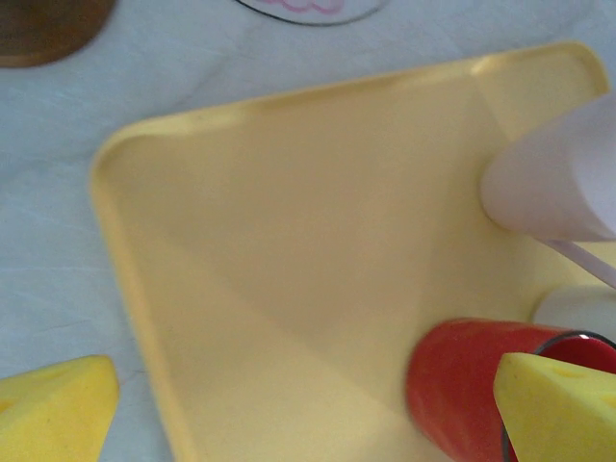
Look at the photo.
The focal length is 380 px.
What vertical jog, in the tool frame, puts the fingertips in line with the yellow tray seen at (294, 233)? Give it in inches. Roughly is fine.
down: 1 in
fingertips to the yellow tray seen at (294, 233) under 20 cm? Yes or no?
yes
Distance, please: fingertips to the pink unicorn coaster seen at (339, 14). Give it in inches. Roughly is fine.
9 in
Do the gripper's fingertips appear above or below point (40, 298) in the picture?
below
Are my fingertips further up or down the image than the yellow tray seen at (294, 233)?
down
